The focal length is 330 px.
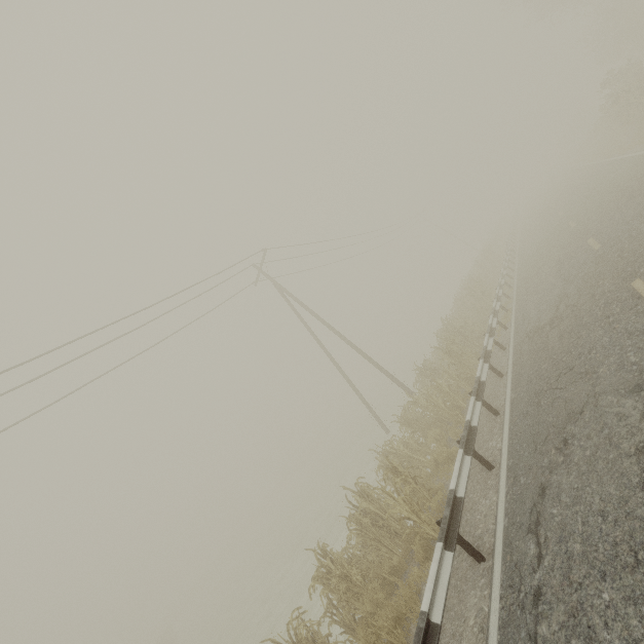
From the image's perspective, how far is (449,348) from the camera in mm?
13567

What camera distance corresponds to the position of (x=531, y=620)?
376cm

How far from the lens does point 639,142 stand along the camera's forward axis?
16741mm

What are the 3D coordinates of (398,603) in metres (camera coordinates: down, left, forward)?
(5.26, -1.43, 6.18)

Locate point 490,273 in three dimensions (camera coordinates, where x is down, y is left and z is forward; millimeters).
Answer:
(-3769, -13218, 25570)

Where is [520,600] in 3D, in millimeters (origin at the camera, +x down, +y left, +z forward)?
(3444, -2461, 4076)

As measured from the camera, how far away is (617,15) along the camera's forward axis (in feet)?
93.6

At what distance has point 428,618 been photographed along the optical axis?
4180 mm

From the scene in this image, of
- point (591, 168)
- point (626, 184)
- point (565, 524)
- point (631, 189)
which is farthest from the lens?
point (591, 168)

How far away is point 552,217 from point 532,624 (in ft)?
81.1

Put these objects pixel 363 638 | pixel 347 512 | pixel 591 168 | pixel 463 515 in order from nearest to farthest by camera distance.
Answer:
pixel 363 638
pixel 463 515
pixel 347 512
pixel 591 168

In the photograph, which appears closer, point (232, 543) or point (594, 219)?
point (594, 219)

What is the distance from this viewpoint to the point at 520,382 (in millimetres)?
8415

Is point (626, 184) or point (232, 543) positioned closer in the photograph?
point (626, 184)

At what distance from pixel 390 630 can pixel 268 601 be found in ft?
52.5

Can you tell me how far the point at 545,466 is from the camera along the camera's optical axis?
5326mm

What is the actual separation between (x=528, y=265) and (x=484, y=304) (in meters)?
3.06

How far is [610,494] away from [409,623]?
13.6 ft

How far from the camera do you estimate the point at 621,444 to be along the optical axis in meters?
4.31

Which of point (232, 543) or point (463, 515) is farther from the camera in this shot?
point (232, 543)

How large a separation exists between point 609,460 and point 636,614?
187 cm
